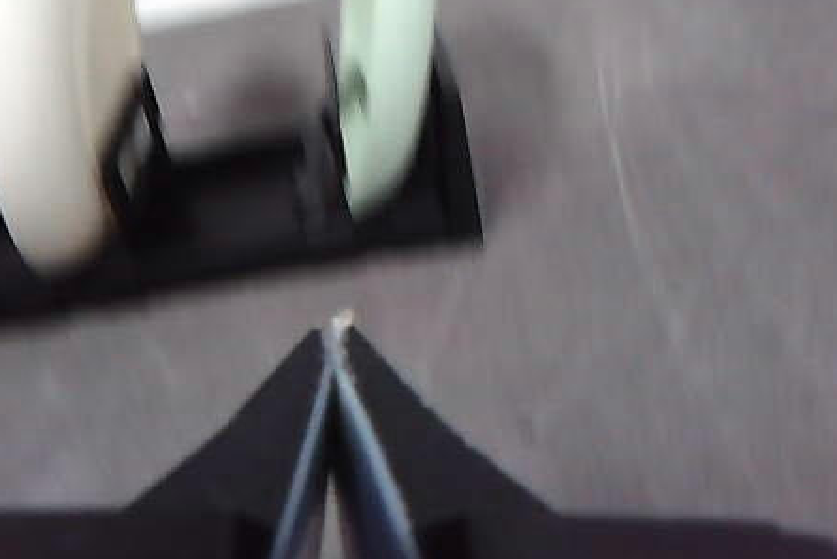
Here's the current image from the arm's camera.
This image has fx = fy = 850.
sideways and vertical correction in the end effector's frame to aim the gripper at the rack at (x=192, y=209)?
8.0 centimetres left / 11.2 centimetres down

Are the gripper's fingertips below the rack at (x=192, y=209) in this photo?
yes

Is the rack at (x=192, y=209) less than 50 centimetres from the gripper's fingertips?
yes

